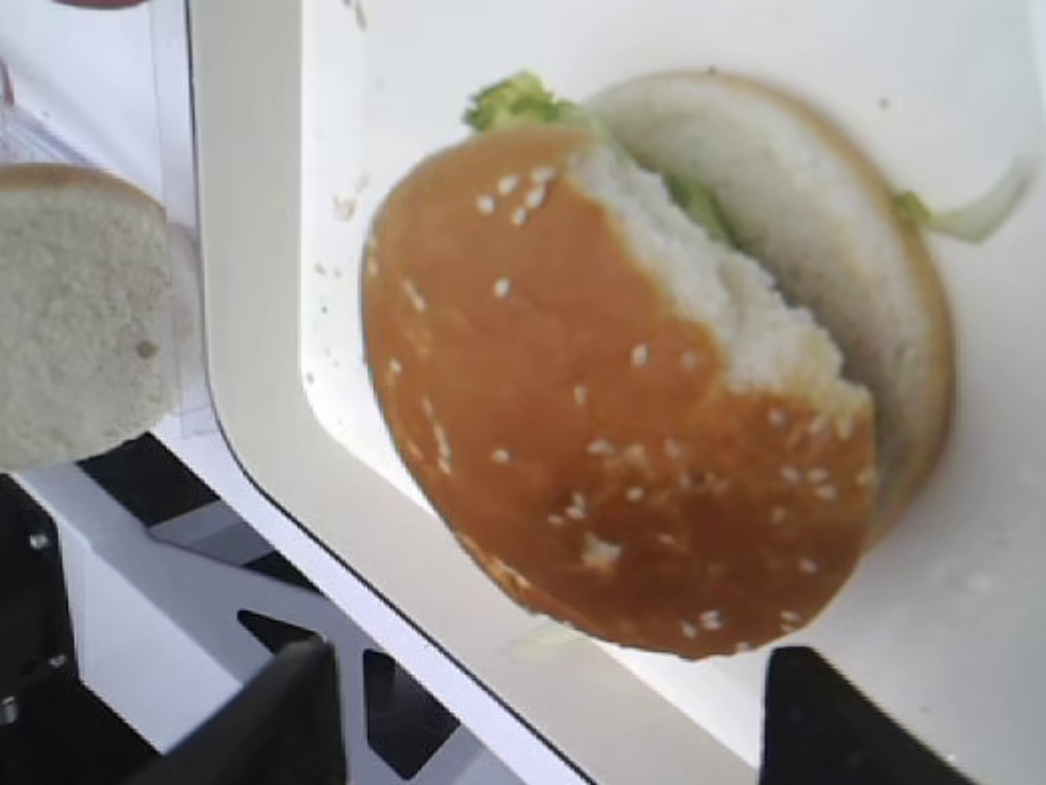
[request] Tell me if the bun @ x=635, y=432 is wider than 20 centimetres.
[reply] No
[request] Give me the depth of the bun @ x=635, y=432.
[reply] 5.1 inches
